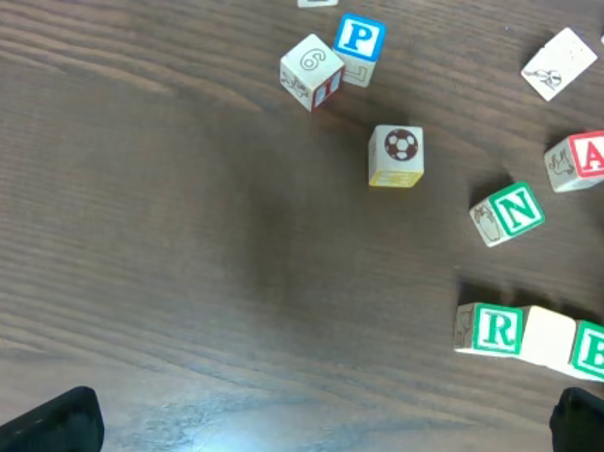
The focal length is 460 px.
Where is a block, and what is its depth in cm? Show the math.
Location: (311, 68)
Endpoints: (291, 92), (332, 51)
Apparent size = √((332 − 291)² + (92 − 51)²) = 58 px
Real size ≈ 3.7 cm
Depth = focal length × real size ÷ apparent size = 460 × 3.7 ÷ 58 = 29.3 cm
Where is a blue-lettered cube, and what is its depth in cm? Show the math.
Location: (362, 33)
Endpoints: (335, 43), (377, 56)
Apparent size = √((377 − 335)² + (56 − 43)²) = 44 px
Real size ≈ 2.8 cm
Depth = focal length × real size ÷ apparent size = 460 × 2.8 ÷ 44 = 29.3 cm
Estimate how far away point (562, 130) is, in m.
0.33
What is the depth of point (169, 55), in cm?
31.5
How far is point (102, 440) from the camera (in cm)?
10.0
